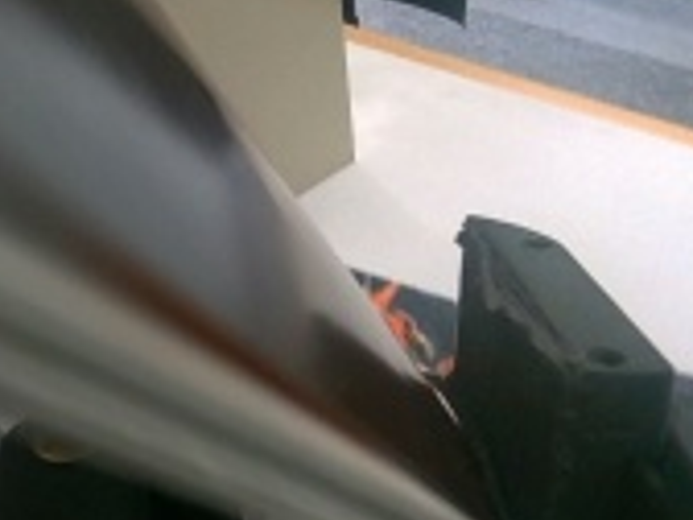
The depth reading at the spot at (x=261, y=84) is 39.3 centimeters.
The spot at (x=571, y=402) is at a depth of 7.5 centimeters.
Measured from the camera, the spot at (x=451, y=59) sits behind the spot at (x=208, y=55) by 18.2 centimeters.
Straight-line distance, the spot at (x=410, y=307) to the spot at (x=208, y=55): 13.3 centimeters.
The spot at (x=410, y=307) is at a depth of 32.9 centimeters.
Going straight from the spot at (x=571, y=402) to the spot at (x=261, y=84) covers 33.5 centimeters.
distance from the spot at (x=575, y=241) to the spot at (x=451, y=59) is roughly 18.7 centimeters
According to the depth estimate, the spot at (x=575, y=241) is 40.0 centimeters from the camera.
